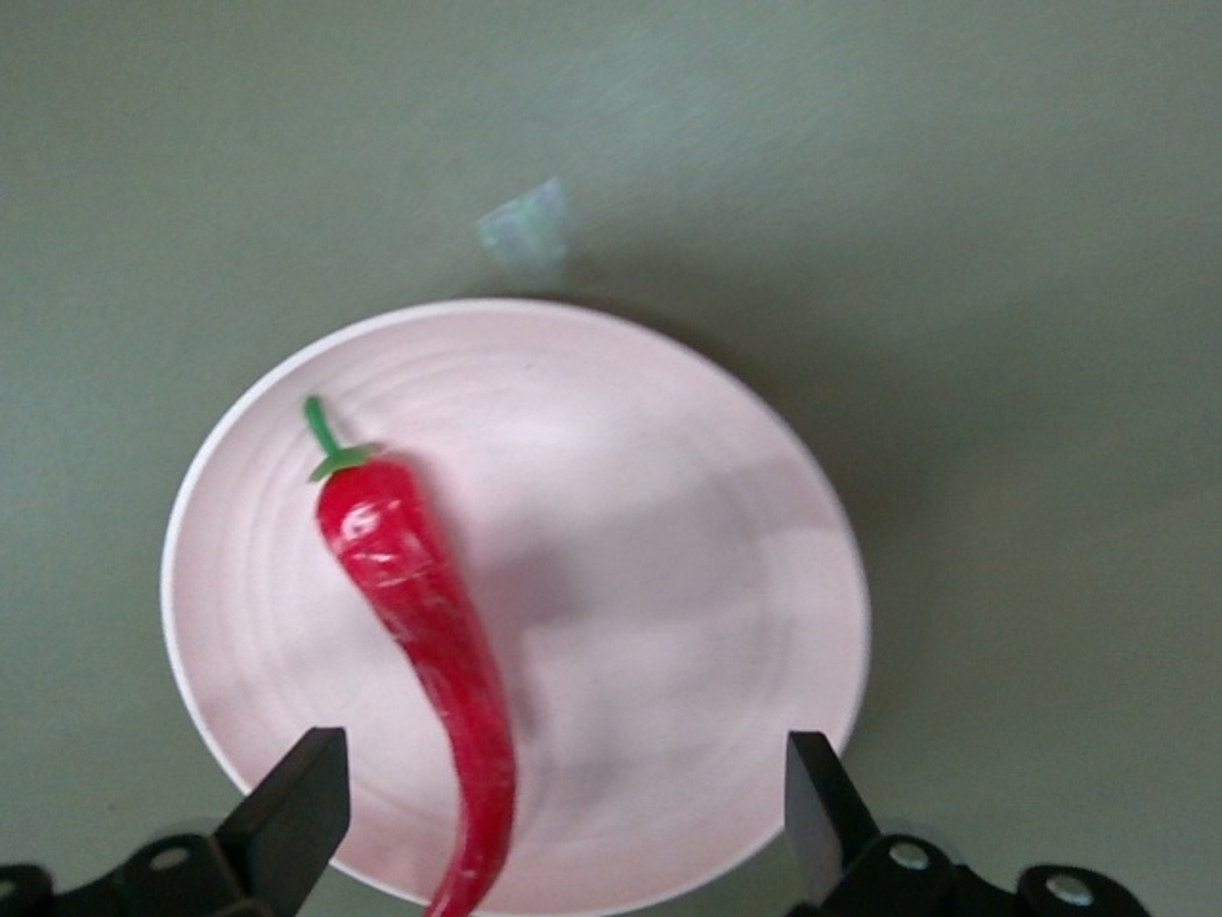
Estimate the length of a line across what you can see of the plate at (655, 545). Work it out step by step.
Actual size ≈ 19.1 cm
Opposite edges: (163, 607), (867, 607)
Size in the image = 867 − 163 = 704 px
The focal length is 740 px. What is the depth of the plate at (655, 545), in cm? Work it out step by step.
Depth = focal length × actual size ÷ size in the image = 740 × 19.1 ÷ 704 = 20.1 cm
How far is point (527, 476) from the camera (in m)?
0.208
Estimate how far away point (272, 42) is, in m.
0.183
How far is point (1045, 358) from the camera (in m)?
0.200
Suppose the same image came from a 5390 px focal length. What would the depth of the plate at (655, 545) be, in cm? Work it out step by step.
Depth = focal length × actual size ÷ size in the image = 5390 × 19.1 ÷ 704 = 146.2 cm
